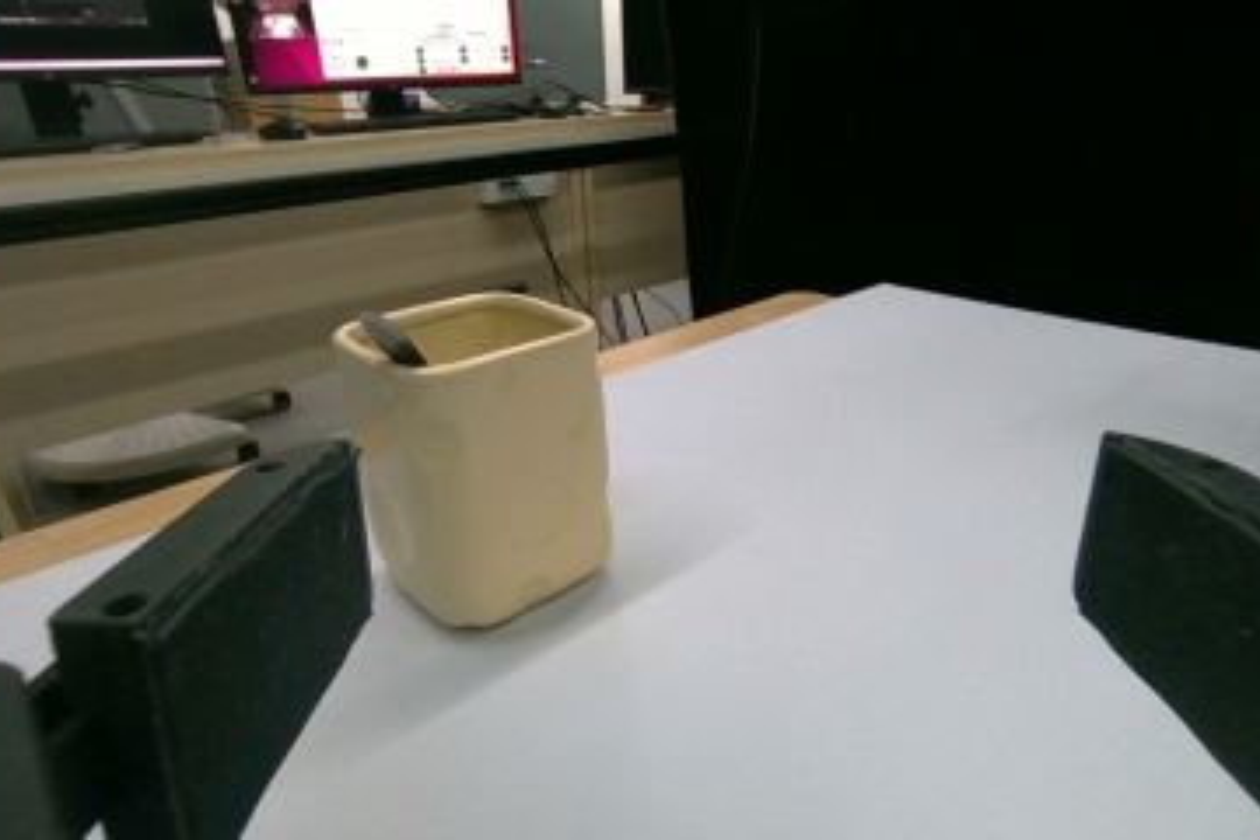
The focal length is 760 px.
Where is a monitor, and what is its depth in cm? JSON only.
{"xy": [376, 47], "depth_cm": 166.6}
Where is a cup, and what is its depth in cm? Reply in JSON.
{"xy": [481, 425], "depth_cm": 25.1}
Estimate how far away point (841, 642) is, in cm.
27.5
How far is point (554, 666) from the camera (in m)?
0.269
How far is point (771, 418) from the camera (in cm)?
46.2
